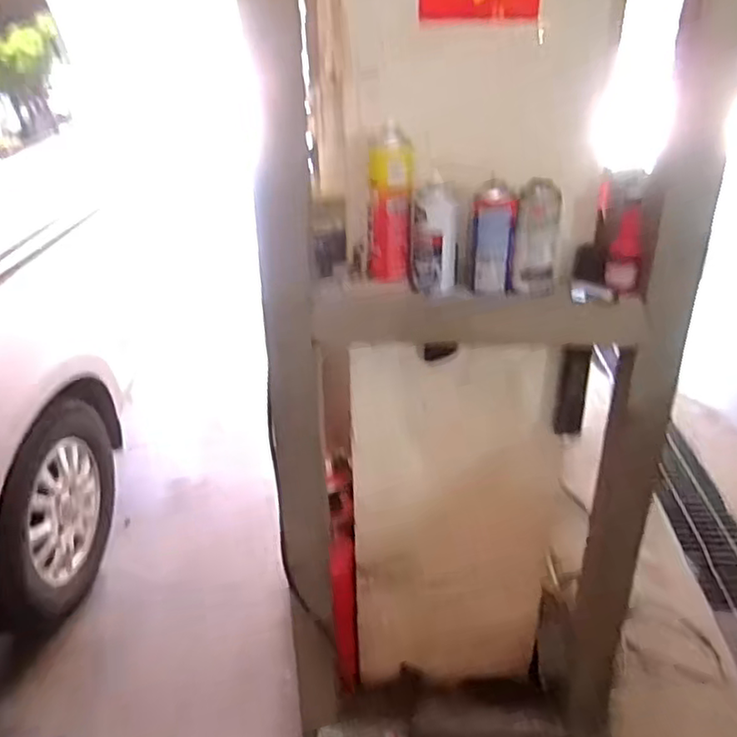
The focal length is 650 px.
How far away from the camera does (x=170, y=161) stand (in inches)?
93.18

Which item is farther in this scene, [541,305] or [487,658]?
[487,658]

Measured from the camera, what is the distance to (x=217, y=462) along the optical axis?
245.2 cm

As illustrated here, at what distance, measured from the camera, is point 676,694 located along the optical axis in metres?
1.549

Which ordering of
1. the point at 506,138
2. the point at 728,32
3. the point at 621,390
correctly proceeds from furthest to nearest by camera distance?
the point at 621,390
the point at 506,138
the point at 728,32

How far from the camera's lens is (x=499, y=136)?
1.009 meters

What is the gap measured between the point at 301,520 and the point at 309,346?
37.1 centimetres

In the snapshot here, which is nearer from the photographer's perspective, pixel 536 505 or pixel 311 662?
pixel 536 505

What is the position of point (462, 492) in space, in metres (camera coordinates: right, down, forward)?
(0.194, 0.254, 1.345)

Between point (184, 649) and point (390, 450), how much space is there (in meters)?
0.898

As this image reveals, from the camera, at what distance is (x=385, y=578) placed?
1447mm

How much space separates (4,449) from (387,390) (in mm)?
872

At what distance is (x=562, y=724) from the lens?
1.490 meters

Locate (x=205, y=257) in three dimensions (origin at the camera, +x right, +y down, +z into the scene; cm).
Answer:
(-63.8, -43.4, 254.6)

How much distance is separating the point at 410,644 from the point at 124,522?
3.653 feet

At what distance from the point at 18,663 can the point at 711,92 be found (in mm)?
1878

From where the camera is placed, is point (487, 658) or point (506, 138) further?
point (487, 658)

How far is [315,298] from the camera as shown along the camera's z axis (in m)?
1.041

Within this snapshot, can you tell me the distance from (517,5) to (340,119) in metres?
0.311

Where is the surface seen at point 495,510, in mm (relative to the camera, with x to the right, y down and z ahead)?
(264, 294, 1354)

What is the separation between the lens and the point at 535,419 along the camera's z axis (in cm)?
124.7

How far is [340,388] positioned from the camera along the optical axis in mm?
1226

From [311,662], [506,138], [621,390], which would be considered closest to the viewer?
[506,138]
